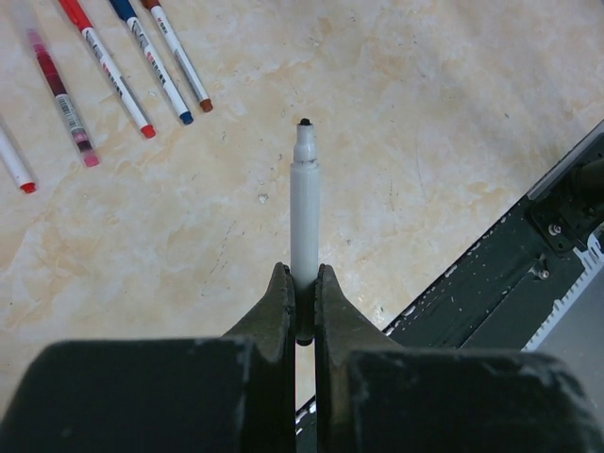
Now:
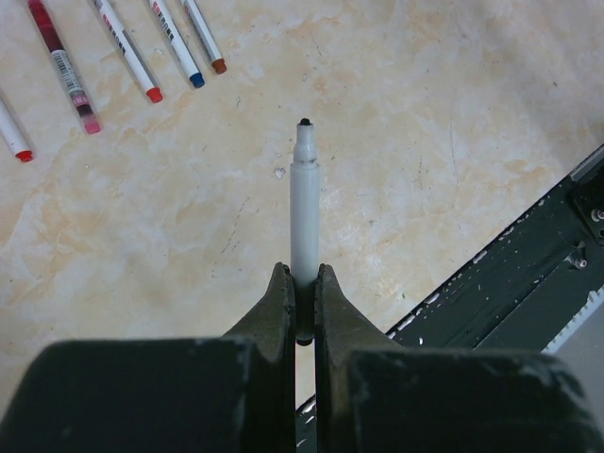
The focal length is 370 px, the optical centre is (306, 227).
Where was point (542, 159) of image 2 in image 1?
[500, 181]
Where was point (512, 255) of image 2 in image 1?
[481, 268]
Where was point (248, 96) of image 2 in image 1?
[233, 131]
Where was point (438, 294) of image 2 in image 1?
[414, 307]
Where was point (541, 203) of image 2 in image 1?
[503, 220]
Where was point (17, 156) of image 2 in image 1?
[21, 187]
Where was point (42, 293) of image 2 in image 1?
[41, 314]
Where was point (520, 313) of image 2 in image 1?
[492, 322]
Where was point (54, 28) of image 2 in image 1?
[58, 76]
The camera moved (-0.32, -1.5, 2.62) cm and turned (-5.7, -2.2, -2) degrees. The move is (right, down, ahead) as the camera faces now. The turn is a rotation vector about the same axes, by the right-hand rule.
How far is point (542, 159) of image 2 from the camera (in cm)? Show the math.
In image 1: (500, 181)
Lens distortion: small
Without the rotation = (500, 181) rotated by (5.7, 2.2, 2) degrees = (524, 149)
Disparity in x = 524 - 542 = -18 px
Pixels from centre = 524 - 306 = 218 px
Depth = (focal length * move right - pixels from centre * move ahead) / disparity = (370 * (-0.32) - 218 * 2.62) / (-18) = (-118.4 - 571.16) / (-18) = -689.56 / (-18) = 38.3 cm
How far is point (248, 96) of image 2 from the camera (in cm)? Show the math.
In image 1: (233, 131)
Lens distortion: small
Without the rotation = (233, 131) rotated by (5.7, 2.2, 2) degrees = (250, 89)
Disparity in y = 89 - 96 = -7 px, too small to triangulate
Depth ~ 29.6 cm
